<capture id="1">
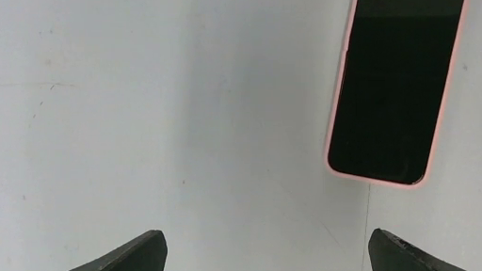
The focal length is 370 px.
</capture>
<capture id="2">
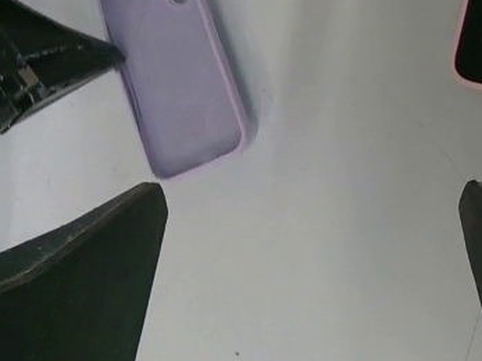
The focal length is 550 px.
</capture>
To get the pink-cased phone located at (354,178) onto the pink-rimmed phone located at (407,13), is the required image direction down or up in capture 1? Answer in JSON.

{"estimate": "up"}

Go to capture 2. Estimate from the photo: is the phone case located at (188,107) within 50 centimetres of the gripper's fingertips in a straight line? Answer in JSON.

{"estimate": true}

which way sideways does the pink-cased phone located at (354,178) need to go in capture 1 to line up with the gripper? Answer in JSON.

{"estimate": "left"}

